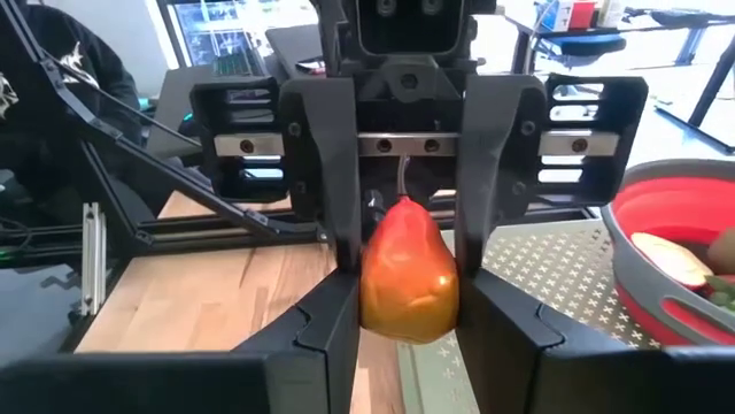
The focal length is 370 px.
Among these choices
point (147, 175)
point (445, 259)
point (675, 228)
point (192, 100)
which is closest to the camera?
point (445, 259)

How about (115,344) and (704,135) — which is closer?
(115,344)

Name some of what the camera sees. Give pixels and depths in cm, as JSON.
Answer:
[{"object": "fruit", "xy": [408, 289], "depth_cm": 8.7}]

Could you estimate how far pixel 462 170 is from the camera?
106 mm

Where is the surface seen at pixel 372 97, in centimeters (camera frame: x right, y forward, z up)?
(-0.1, 16.0, 4.7)

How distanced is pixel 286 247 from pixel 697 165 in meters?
0.506

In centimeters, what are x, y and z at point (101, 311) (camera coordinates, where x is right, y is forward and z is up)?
(-37.1, 49.9, -14.2)

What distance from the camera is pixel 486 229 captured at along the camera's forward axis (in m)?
0.096

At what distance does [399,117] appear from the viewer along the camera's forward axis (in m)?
0.160

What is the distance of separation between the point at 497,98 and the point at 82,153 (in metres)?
0.540

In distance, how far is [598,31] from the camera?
190.1cm

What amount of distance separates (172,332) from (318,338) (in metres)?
0.496

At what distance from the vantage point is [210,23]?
121.58 inches

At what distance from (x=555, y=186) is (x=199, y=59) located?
12.119ft

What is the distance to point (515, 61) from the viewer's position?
231.5 centimetres

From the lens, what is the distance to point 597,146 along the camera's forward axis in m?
0.151

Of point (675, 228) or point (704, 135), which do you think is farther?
point (704, 135)

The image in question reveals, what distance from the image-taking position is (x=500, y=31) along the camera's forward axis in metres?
2.919
